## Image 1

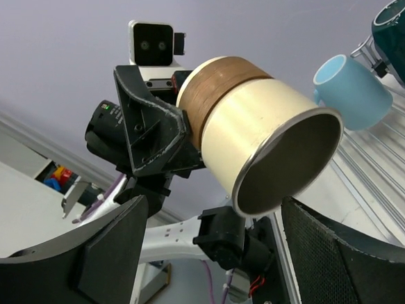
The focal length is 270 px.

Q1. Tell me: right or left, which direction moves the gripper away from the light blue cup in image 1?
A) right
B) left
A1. B)

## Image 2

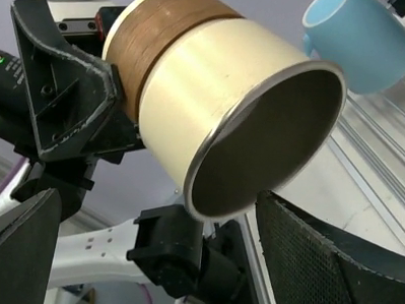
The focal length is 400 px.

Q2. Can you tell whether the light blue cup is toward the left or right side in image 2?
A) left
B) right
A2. B)

